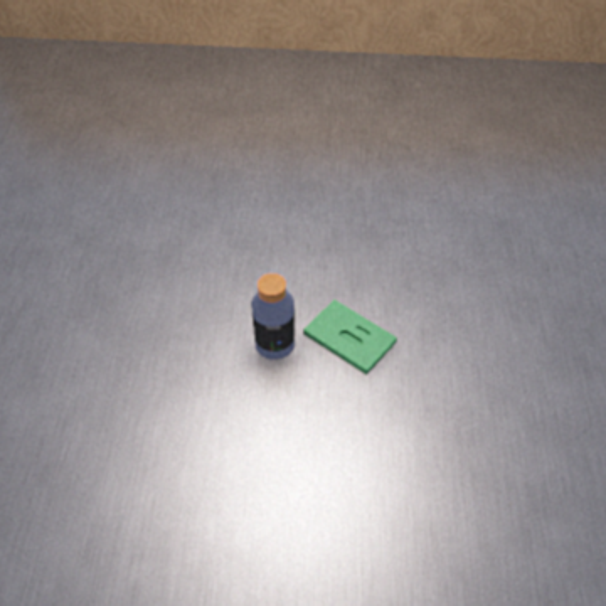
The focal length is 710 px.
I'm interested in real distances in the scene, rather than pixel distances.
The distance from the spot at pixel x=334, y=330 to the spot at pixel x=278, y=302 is 0.101 m.
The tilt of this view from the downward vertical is 40 degrees.
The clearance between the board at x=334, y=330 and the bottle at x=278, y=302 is 0.010 m.
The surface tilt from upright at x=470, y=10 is 0 degrees.
